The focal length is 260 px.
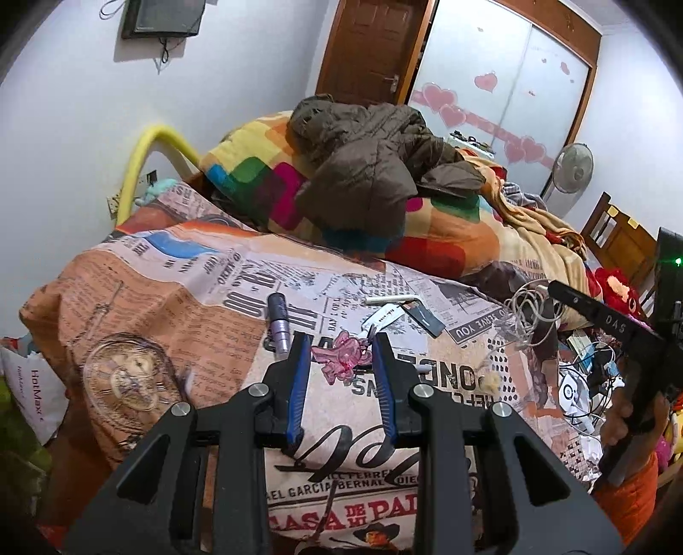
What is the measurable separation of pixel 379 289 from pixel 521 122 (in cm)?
220.4

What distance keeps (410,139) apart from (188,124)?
1190 mm

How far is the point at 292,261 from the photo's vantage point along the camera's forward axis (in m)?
0.43

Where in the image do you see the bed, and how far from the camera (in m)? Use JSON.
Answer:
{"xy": [179, 273], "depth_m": 0.321}

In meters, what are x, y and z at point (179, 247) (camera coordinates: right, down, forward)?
(-0.264, -0.045, 0.366)

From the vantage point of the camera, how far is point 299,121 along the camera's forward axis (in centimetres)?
61.9

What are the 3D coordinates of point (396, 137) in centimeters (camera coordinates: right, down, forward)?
(11.4, -28.7, 48.5)

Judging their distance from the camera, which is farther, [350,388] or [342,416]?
[350,388]

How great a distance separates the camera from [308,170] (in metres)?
0.61

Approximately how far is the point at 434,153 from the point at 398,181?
21.5 centimetres

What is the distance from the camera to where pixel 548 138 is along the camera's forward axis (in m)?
1.50

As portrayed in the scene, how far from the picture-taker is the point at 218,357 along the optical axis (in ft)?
0.89

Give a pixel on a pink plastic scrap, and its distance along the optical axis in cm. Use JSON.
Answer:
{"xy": [341, 356], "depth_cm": 12.9}

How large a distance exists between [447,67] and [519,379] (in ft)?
7.02

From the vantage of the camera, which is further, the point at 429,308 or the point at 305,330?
the point at 429,308

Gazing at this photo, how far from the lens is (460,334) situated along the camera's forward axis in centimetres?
37.9

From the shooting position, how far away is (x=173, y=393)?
226mm

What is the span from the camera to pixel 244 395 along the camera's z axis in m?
0.07

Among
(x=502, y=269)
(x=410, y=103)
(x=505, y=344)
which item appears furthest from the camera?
(x=410, y=103)
